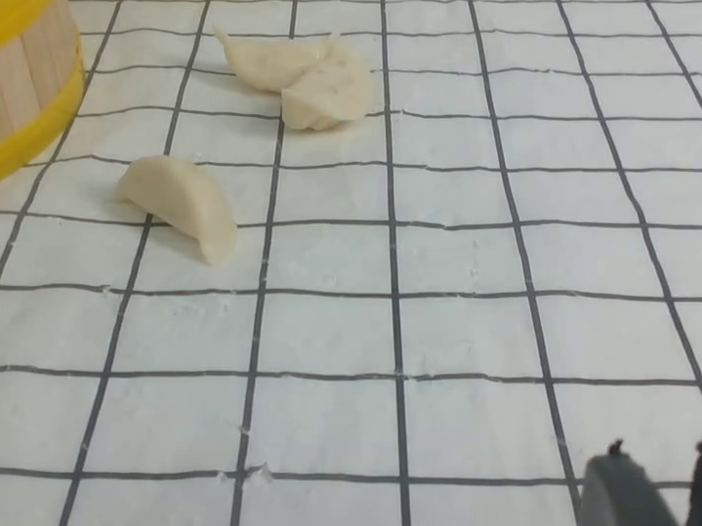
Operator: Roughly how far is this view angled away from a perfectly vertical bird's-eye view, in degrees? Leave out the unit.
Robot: 50
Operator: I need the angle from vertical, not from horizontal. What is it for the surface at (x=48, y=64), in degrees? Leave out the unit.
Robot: 1
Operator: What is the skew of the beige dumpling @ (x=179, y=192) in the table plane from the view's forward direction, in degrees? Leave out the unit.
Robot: 51
